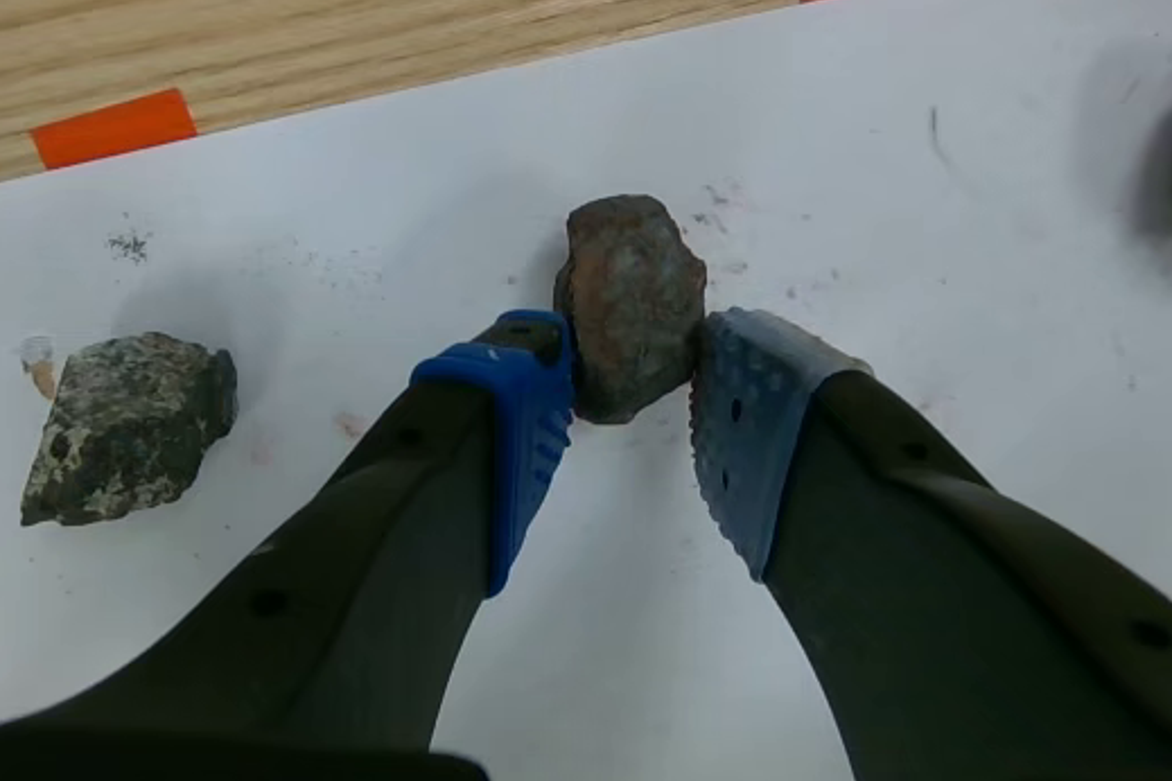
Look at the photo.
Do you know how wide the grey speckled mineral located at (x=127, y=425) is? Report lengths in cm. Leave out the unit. 1.9
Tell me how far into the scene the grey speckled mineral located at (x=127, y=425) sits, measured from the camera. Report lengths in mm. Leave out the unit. 102
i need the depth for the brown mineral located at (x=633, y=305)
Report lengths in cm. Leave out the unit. 12.8
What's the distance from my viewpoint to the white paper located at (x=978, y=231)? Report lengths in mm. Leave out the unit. 131
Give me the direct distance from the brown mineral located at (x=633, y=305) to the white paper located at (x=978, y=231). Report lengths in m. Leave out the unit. 0.053
